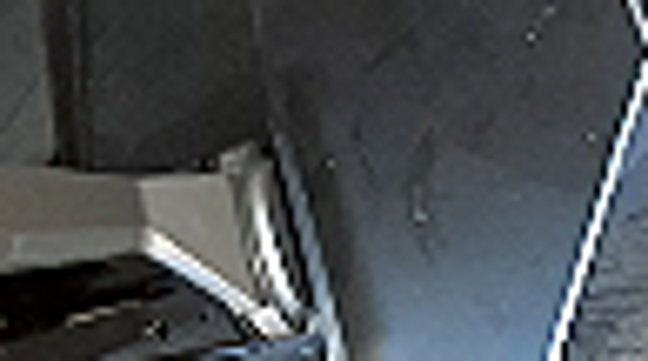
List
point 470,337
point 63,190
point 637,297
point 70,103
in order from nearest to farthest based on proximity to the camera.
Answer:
point 63,190, point 470,337, point 70,103, point 637,297

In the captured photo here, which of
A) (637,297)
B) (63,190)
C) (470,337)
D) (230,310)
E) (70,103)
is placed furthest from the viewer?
(637,297)

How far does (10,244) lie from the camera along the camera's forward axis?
0.162m

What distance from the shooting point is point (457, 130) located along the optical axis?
40.2 centimetres

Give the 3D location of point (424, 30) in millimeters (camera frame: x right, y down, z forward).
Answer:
(67, -103, 418)

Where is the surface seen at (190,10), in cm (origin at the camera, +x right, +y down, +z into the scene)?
(-11.7, -14.9, 50.1)

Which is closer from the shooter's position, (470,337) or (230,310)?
(230,310)

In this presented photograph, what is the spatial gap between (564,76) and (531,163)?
5.9 centimetres

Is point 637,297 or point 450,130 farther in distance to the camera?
point 637,297

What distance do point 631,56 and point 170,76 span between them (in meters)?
0.333

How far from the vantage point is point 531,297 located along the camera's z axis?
14.79 inches

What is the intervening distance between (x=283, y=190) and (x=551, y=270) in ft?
0.557

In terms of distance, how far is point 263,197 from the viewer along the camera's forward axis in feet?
1.116

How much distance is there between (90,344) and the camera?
20.3cm

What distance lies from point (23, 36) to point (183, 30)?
0.147m

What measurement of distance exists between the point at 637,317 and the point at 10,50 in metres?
0.674

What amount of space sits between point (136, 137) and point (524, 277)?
1.025 feet

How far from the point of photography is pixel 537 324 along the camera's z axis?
1.223 feet

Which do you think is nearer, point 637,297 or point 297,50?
point 297,50

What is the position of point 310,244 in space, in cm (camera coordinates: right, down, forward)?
(-0.9, 4.1, 37.5)

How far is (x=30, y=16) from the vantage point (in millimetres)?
494

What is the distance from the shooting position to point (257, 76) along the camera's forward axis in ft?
1.533

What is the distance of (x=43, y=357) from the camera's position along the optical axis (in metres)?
0.178
